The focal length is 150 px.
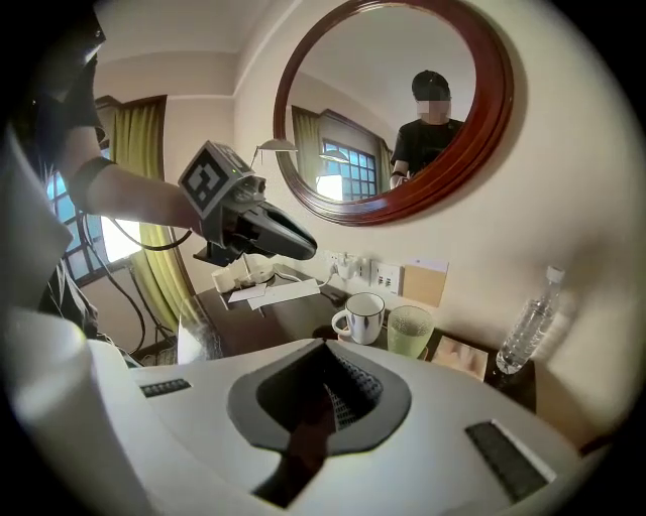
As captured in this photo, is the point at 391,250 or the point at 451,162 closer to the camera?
the point at 451,162

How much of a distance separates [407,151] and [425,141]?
1.71 inches

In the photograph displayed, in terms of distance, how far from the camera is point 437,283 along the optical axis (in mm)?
306

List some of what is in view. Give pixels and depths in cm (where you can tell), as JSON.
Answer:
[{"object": "water bottle", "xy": [527, 329]}, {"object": "white mug", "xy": [362, 316], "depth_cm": 26.0}, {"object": "green glass", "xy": [408, 331]}, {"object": "round mirror", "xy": [395, 111]}]

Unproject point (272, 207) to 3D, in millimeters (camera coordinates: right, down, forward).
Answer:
(-87, -87, 229)

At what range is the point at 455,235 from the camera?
0.825ft

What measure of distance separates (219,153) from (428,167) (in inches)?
13.26

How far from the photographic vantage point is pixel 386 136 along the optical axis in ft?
0.908

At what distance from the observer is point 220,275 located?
587mm

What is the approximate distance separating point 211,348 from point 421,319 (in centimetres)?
51.1

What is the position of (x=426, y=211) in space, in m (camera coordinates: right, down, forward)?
(0.214, -0.107, 0.282)

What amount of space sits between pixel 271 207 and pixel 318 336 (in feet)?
1.035

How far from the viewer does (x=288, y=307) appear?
19.05 inches

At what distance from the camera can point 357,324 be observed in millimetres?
272

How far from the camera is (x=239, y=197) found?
161 mm

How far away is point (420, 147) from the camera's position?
0.233 meters

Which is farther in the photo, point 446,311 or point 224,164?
point 446,311

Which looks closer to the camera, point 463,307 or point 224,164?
point 224,164
